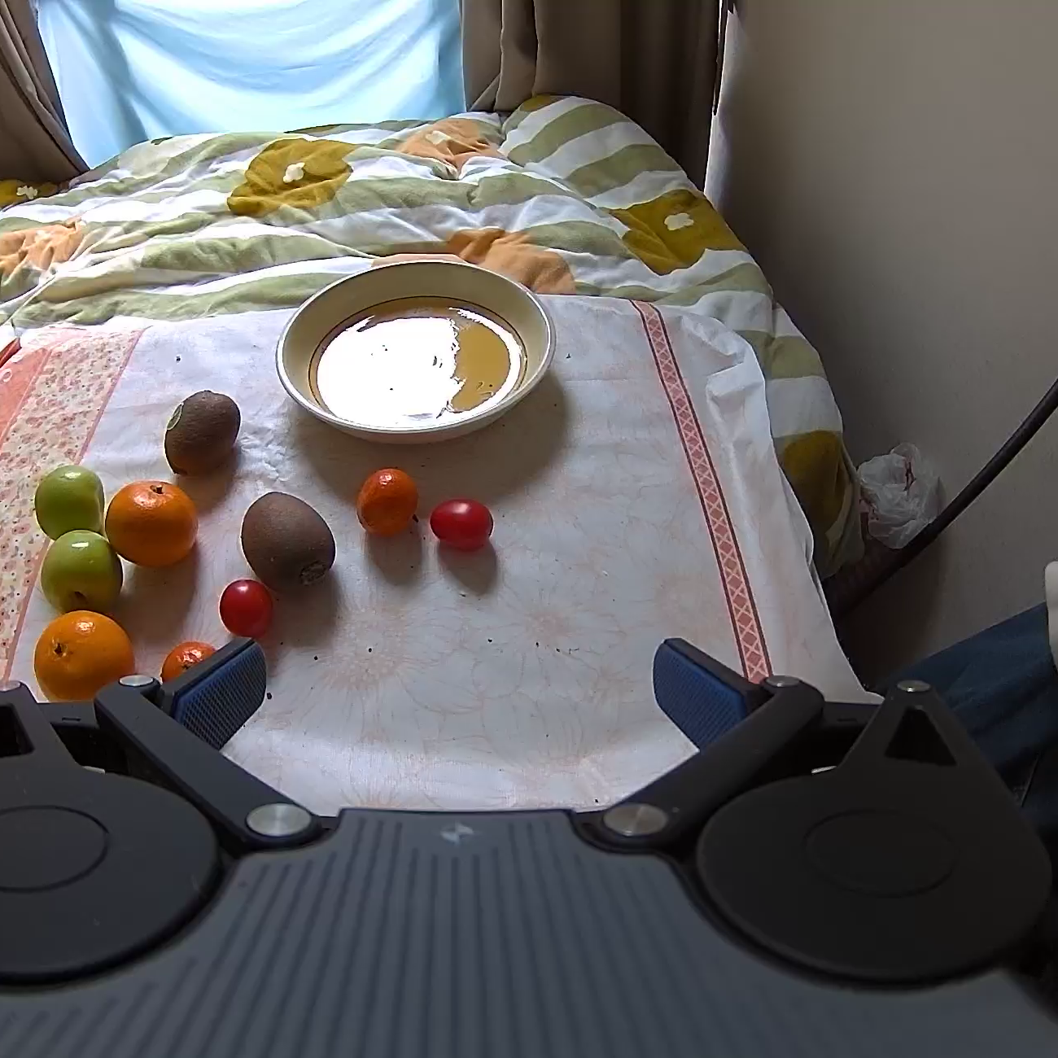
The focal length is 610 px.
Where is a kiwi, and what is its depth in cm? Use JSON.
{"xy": [290, 548], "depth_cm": 31.6}
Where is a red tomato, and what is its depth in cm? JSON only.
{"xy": [461, 523], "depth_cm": 33.4}
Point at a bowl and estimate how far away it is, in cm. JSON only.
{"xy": [461, 284], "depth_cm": 47.2}
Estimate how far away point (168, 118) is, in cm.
129.9
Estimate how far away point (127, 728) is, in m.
0.071
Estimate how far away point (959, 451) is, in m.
0.599
